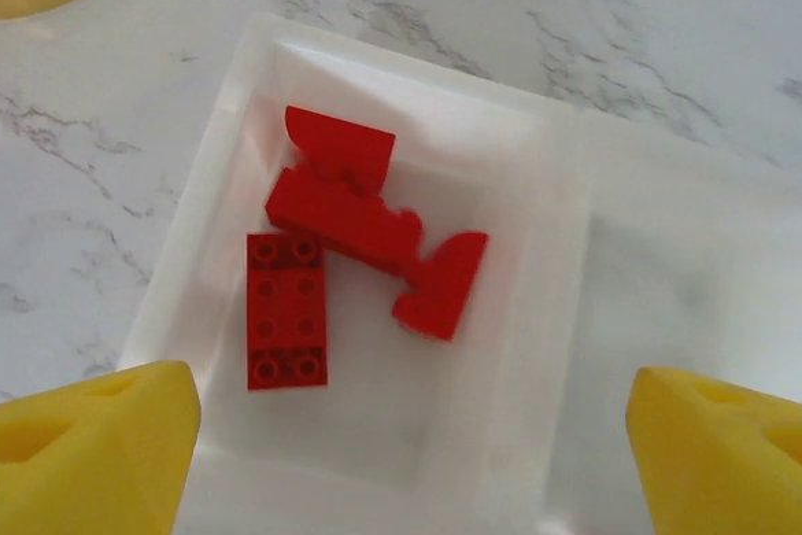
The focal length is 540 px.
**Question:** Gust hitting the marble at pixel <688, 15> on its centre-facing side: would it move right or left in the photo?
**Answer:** right

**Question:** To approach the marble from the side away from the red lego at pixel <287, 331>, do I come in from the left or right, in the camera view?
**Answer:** right

